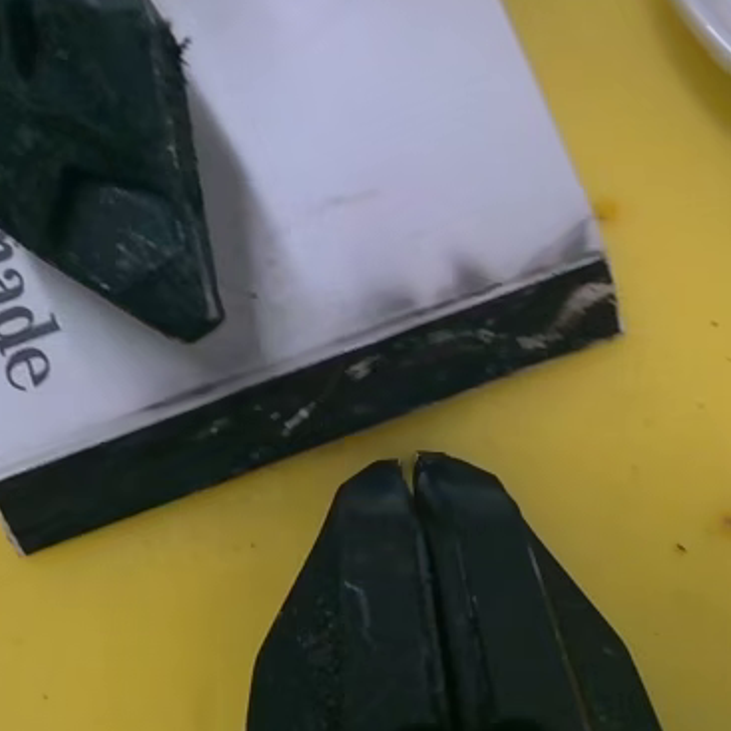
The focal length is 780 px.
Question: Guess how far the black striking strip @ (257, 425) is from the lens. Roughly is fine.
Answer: roughly 10 centimeters

